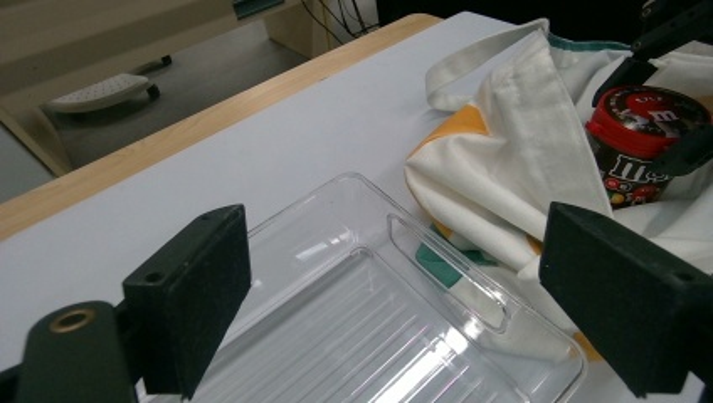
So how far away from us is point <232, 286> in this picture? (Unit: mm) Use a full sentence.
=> The camera sees point <232, 286> at a depth of 88 millimeters.
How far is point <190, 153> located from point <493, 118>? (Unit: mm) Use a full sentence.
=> The straight-line distance between point <190, 153> and point <493, 118> is 303 millimeters.
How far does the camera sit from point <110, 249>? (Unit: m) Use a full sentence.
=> Measured from the camera, point <110, 249> is 0.307 meters away.
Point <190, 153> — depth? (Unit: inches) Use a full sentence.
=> Along the camera's viewing axis, point <190, 153> is 15.2 inches out.
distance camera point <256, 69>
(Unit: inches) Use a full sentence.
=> Point <256, 69> lies at roughly 69.4 inches from the camera.
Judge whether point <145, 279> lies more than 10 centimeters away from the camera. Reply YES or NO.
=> NO
